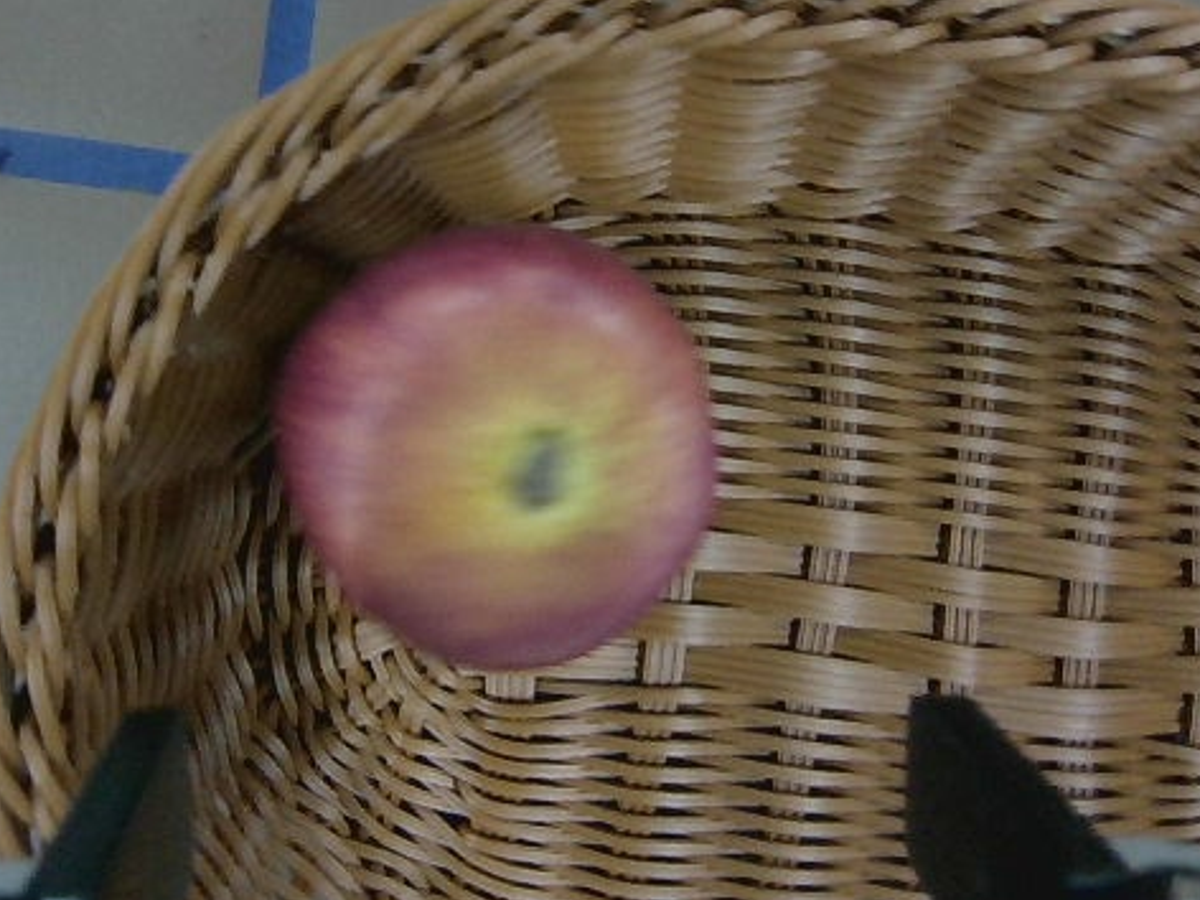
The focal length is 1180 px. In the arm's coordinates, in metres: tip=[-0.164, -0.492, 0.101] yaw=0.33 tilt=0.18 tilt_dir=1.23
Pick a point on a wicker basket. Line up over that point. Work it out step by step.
Wicker basket: at (941, 212)
Where the gripper would land: (499, 654)
Gap right in the image ≈ 0.099 m
Gap up in the image ≈ 0.078 m
Image right, in the arm's axes = (cos(yaw), sin(yaw)) = (cos(0.33), sin(0.33)) = (0.946, 0.324)
Image up, in the arm's axes = (-sin(yaw), cos(yaw)) = (-0.324, 0.946)
Move = gap right × image right + gap up × image up = 0.099 × (0.946, 0.324) + 0.078 × (-0.324, 0.946) = (0.068, 0.106) m
Target = tip + move = (-0.164, -0.492) + (0.068, 0.106) = (-0.096, -0.386) m
Distance to move = √(0.068² + 0.106²) = 0.126 m
Lined up already (within 0.02 m)? 0.126 ≥ 0.02, so no
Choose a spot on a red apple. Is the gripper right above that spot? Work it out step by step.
Red apple: at (489, 410)
Where the gripper would land: (499, 654)
Gap right in the image ≈ -0.002 m
Gap up in the image ≈ 0.042 m
Image right, in the arm's axes = (cos(yaw), sin(yaw)) = (cos(0.33), sin(0.33)) = (0.946, 0.324)
Image up, in the arm's axes = (-sin(yaw), cos(yaw)) = (-0.324, 0.946)
Move = gap right × image right + gap up × image up = -0.002 × (0.946, 0.324) + 0.042 × (-0.324, 0.946) = (-0.016, 0.039) m
Target = tip + move = (-0.164, -0.492) + (-0.016, 0.039) = (-0.180, -0.453) m
Distance to move = √((-0.016)² + 0.039²) = 0.042 m
Lined up (within 0.02 m)? 0.042 ≥ 0.02, so no
